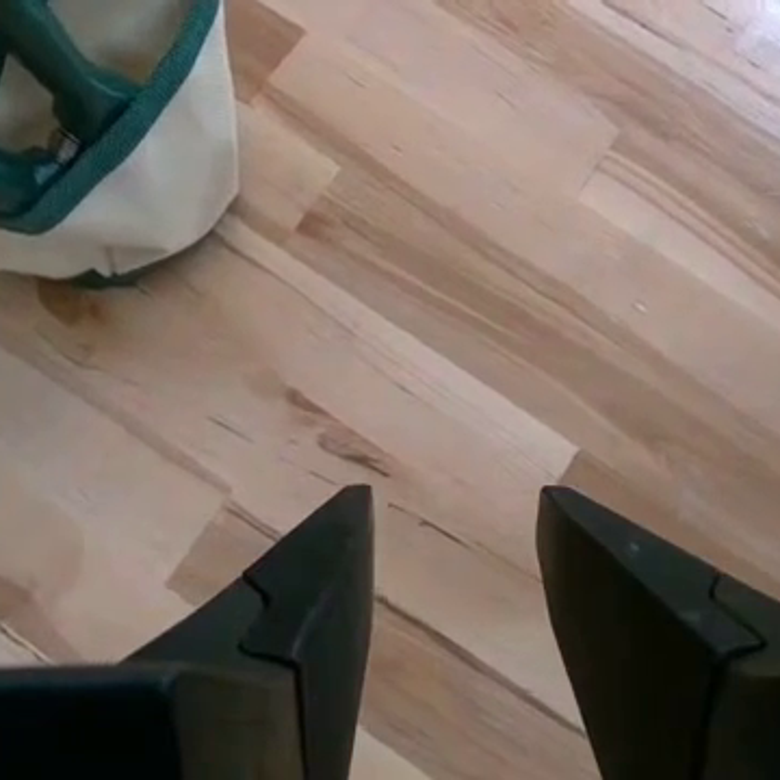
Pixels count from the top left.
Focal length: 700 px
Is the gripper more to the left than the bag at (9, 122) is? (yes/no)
No
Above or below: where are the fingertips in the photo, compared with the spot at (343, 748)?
In the photo, the fingertips are above the spot at (343, 748).
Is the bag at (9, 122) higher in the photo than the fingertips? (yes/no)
Yes.
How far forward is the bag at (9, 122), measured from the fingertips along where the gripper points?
Roughly 3.2 inches ahead of the tips.
